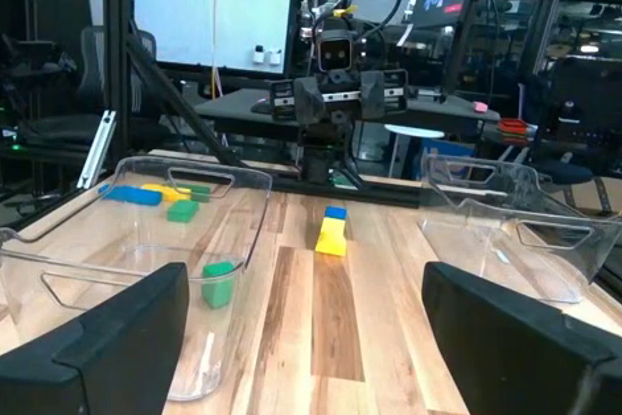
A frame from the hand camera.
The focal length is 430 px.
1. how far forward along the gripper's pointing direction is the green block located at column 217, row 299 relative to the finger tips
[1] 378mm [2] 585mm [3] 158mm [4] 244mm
[4]
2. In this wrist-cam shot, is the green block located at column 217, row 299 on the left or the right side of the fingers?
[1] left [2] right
[1]
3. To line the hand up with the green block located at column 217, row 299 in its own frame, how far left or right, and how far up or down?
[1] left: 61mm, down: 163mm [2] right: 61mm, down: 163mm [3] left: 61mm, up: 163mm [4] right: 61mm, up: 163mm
[1]
